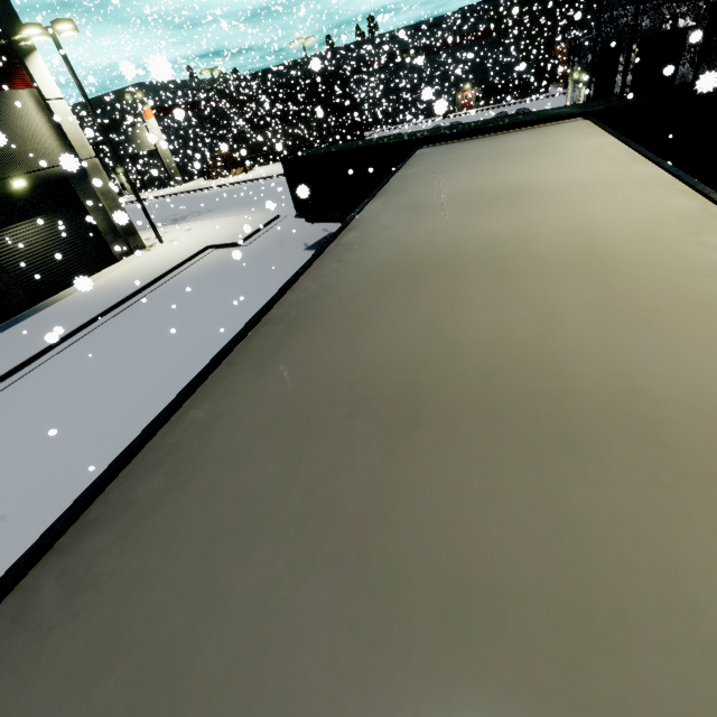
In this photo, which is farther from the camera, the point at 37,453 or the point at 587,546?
the point at 37,453

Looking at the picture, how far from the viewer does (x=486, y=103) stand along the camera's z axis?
166 ft

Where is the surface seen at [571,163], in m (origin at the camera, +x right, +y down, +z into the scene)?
(2.18, -1.99, 3.66)

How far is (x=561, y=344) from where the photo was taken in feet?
4.80

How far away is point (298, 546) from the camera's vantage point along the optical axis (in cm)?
100

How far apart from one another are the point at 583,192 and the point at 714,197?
0.83 m

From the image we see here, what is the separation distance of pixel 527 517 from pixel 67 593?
51.4 inches

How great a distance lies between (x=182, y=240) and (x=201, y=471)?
77.1 feet

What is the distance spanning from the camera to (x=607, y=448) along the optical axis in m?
1.06

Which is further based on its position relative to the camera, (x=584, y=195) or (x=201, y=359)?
(x=201, y=359)

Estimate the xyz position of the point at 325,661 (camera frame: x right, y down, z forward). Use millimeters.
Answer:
(-72, 663, 785)

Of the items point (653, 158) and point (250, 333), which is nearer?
point (250, 333)

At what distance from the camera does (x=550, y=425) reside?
116 centimetres

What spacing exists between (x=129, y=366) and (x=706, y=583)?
12318 millimetres

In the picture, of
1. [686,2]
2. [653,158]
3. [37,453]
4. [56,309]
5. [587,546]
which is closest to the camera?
[587,546]

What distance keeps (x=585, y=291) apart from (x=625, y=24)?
23068mm

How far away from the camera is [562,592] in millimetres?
800

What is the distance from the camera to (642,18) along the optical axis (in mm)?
14805

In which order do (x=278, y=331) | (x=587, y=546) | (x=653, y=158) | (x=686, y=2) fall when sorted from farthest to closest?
1. (x=686, y=2)
2. (x=653, y=158)
3. (x=278, y=331)
4. (x=587, y=546)

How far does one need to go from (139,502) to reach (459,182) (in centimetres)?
409

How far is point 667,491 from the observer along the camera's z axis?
928 millimetres

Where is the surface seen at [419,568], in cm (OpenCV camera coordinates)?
(15, 53, 90)

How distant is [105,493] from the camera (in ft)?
4.28
